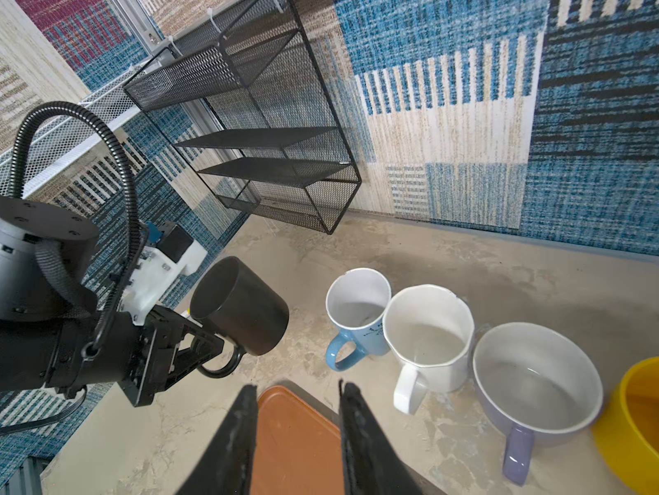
Operator: From the camera's view, does putting your hand on the right side of the blue mug and pushing move the blue mug toward the lilac cup?
A) yes B) no
Robot: B)
Operator: Would a left-to-right scan of this photo reach the blue mug before the lilac cup?
A) no B) yes
Robot: B)
